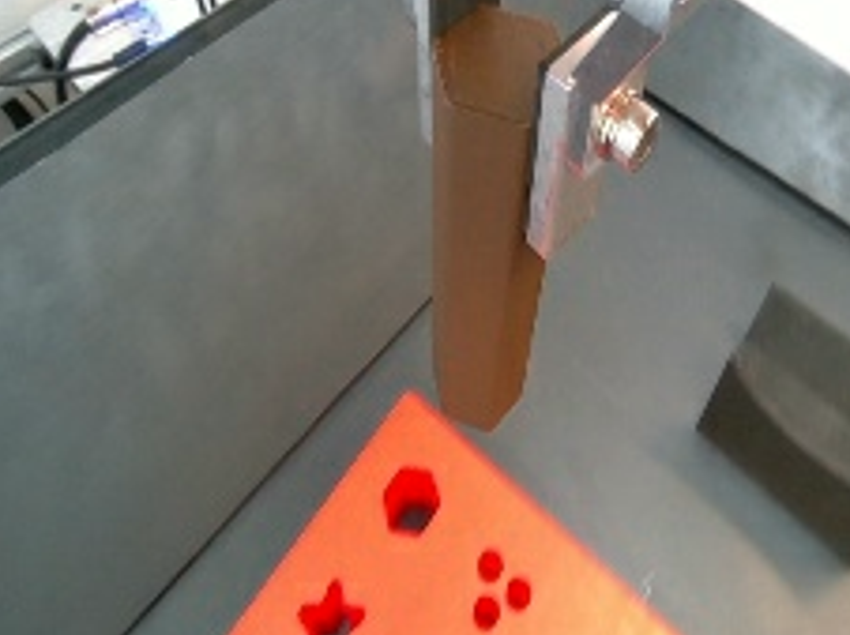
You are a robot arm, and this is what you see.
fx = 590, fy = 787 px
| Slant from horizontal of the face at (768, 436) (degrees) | 89 |
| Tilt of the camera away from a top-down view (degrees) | 36 |
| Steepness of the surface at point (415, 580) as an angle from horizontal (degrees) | 1 |
